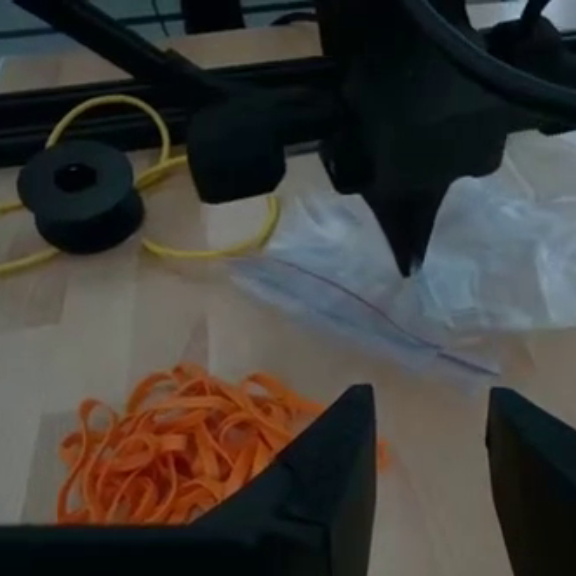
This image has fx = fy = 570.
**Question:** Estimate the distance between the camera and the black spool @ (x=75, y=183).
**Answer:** Maybe 35.6 centimeters.

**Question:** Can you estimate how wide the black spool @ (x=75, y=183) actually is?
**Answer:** 6.3 centimeters

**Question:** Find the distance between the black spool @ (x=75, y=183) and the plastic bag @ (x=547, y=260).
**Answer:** I get 29.8 centimeters.

